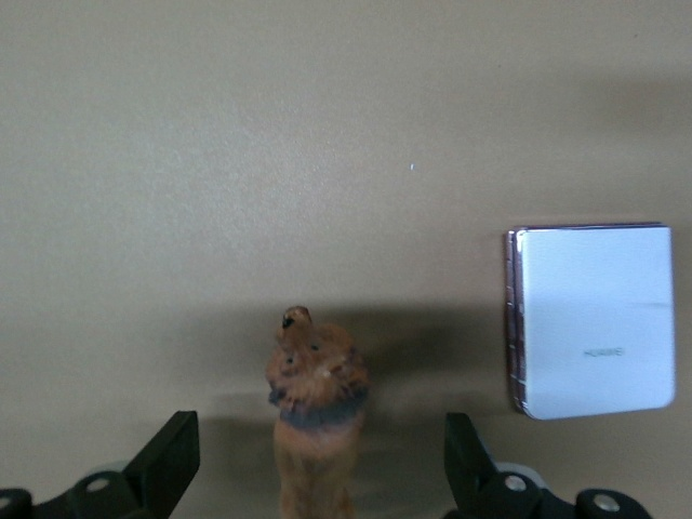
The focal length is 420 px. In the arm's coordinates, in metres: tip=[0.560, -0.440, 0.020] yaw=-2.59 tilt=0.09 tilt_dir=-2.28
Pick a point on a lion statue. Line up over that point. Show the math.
Lion statue: pixel (315, 406)
Going straight down, the gripper lands at: (323, 422)
Error right in the picture ≈ -0.003 m
Error up in the picture ≈ 0.020 m
Picture right, in the arm's axes = (cos(yaw), sin(yaw)) = (cos(-2.59), sin(-2.59)) = (-0.852, -0.524)
Picture up, in the arm's axes = (-sin(yaw), cos(yaw)) = (0.524, -0.852)
Move = error right × picture right + error up × picture up = -0.003 × (-0.852, -0.524) + 0.020 × (0.524, -0.852) = (0.013, -0.015) m
Goal = tip + move = (0.560, -0.440) + (0.013, -0.015) = (0.573, -0.455) m
Distance to move = √(0.013² + (-0.015)²) = 0.01985 m
Lined up already (within 0.02 m)? 0.01985 < 0.02, so yes
